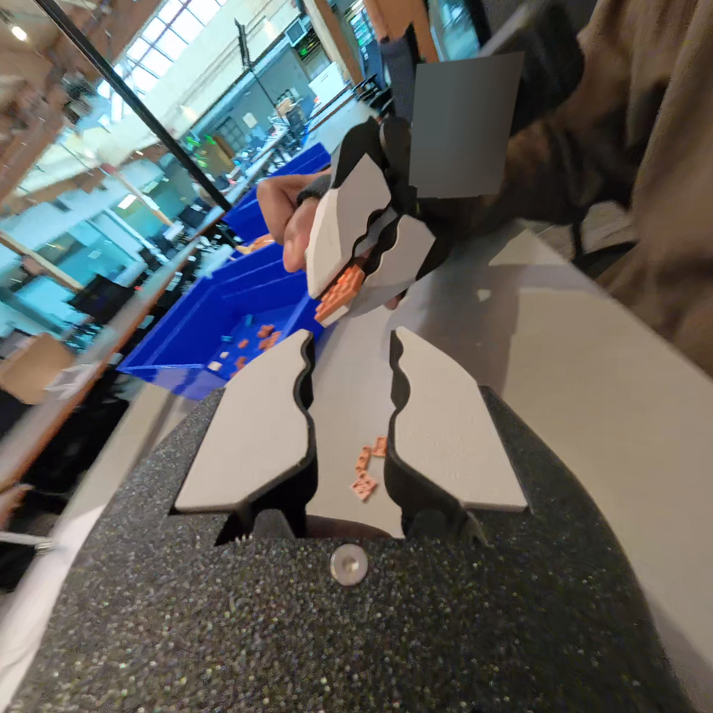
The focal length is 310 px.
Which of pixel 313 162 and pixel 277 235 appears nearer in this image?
pixel 277 235

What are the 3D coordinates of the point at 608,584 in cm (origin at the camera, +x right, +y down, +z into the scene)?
(4.1, 3.7, 5.2)

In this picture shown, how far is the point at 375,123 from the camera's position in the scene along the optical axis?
18.3 cm

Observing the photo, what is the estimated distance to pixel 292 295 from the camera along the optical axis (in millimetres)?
487

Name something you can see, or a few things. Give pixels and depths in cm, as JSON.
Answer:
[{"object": "assembly", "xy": [339, 289], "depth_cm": 13.8}]

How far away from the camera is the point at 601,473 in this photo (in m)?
0.16

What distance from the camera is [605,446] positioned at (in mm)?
169

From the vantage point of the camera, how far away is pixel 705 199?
0.18 m

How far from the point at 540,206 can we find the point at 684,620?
1.087 feet

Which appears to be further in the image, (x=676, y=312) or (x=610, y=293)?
(x=610, y=293)

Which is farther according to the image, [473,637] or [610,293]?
[610,293]

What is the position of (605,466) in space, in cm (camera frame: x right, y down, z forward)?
(13.0, 5.7, 16.3)

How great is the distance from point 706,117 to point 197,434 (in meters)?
0.31

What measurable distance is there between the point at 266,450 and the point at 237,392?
0.03 meters

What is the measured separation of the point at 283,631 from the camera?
0.04 metres

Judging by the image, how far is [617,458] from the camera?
0.535 ft

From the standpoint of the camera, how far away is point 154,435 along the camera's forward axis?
494 mm

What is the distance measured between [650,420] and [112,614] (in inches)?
8.88
